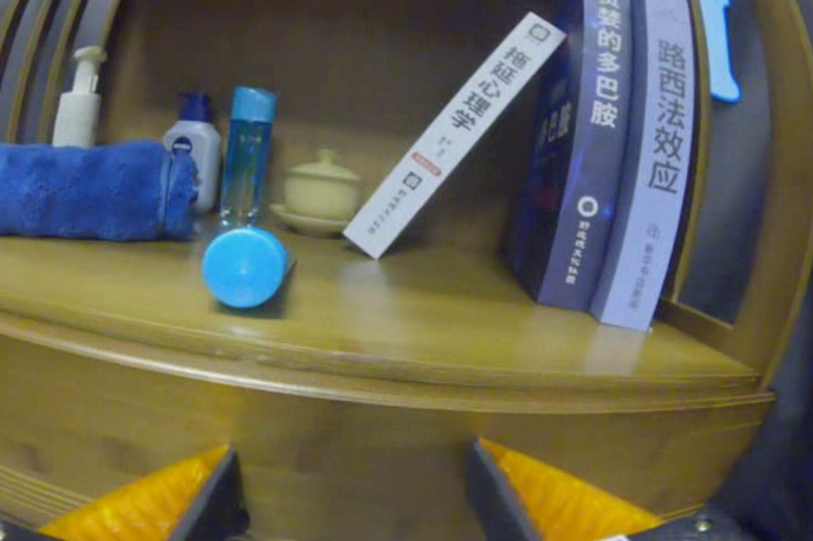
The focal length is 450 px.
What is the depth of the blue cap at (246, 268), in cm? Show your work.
Actual size: about 3.2 cm
Edge pixels: (206, 248), (280, 285)
Size in the image = sqrt((280 - 206)^2 + (285 - 248)^2) = 83 px
Distance = focal length * actual size / size in the image = 450 * 3.2 / 83 = 17.3 cm
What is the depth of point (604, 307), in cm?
23.7
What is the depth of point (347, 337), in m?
0.168
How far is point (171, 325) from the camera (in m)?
0.150
